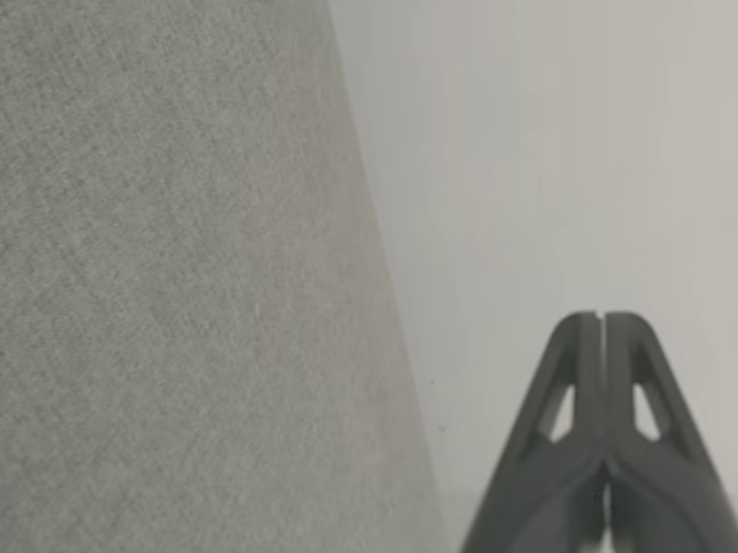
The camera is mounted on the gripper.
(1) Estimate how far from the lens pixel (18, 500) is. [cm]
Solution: About 19.6 cm from the camera.
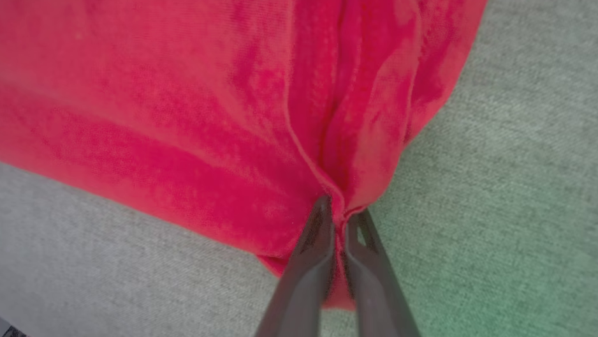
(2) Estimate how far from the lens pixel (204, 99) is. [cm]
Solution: About 10.7 cm from the camera.
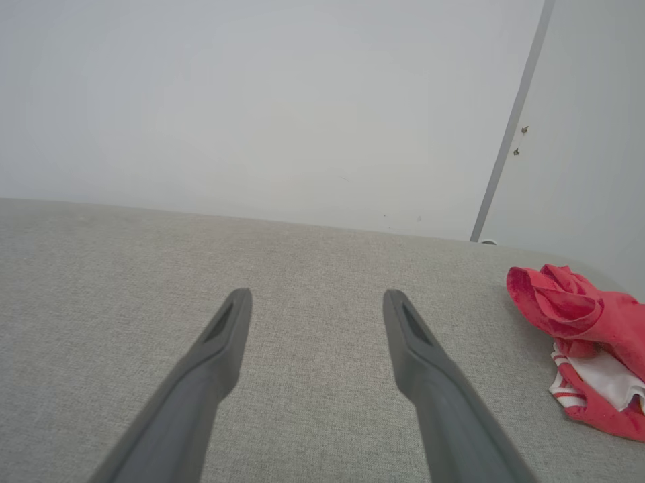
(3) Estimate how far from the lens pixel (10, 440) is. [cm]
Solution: About 17.0 cm from the camera.
